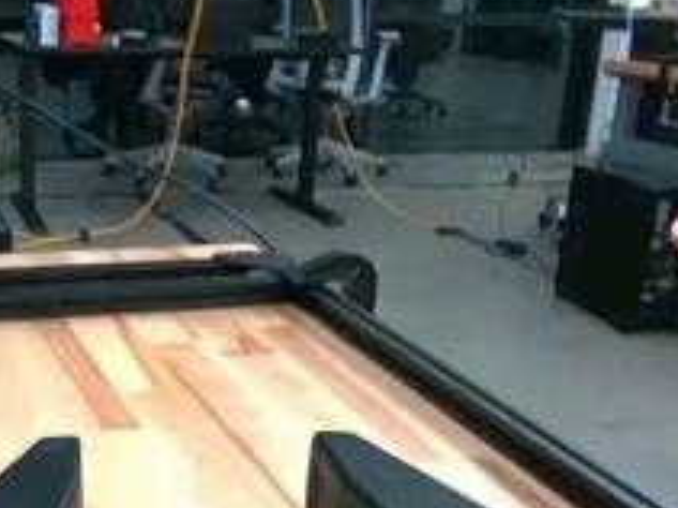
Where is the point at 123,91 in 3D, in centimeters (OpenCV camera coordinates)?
(-96.6, -72.6, 463.5)

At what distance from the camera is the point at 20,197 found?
4.253 metres

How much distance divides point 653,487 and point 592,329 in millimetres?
1132

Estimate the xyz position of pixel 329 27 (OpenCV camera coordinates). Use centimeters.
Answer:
(-6.8, -100.3, 481.3)

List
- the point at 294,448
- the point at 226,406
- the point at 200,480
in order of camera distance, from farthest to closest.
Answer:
the point at 226,406
the point at 294,448
the point at 200,480

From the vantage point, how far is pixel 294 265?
2.832 ft

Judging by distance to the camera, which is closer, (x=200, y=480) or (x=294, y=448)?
(x=200, y=480)

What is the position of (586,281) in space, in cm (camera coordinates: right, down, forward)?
(81.0, 9.9, 380.2)

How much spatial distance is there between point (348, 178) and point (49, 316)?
4801mm

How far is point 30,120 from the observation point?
4.355 metres

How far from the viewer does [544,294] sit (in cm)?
404.7

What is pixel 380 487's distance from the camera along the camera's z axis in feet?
0.324

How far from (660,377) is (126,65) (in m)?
2.554

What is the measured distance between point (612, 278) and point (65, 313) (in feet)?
10.307

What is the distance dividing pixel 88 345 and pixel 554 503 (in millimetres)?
324

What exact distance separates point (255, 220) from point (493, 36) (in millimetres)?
1728

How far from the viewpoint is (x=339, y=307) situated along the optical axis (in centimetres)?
79.0

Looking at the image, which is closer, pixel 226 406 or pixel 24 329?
pixel 226 406

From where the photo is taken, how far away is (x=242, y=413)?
62.0 cm

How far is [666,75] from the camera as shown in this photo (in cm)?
378.9

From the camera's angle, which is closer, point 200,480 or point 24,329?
point 200,480

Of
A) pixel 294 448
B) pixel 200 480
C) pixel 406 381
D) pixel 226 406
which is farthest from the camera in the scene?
pixel 406 381

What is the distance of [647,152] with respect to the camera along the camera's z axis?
3900 millimetres
